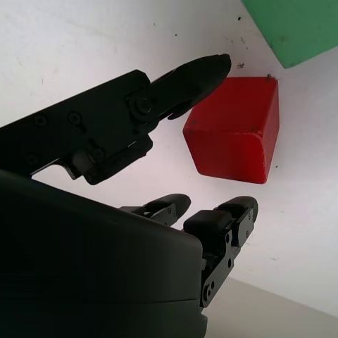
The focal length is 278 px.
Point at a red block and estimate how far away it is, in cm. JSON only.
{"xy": [232, 130], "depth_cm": 15.1}
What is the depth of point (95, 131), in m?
0.083
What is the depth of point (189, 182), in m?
0.312
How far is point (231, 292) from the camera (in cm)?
53.9
